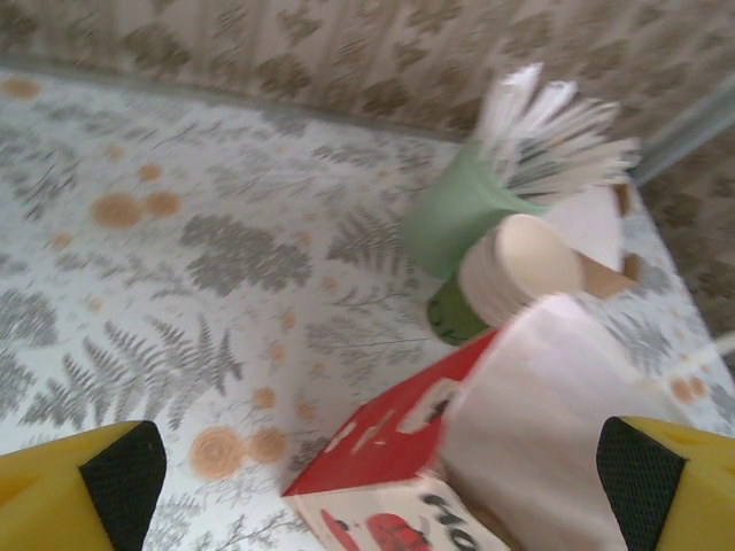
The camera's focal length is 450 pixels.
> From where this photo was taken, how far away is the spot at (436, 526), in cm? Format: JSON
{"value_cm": 17.6}
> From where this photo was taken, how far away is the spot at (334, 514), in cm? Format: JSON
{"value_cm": 26.5}
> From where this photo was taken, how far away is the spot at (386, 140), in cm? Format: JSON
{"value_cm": 60.9}
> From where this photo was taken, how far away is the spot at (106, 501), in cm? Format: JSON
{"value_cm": 7.6}
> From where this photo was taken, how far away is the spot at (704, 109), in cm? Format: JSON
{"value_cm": 75.4}
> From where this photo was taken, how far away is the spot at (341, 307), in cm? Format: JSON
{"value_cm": 46.5}
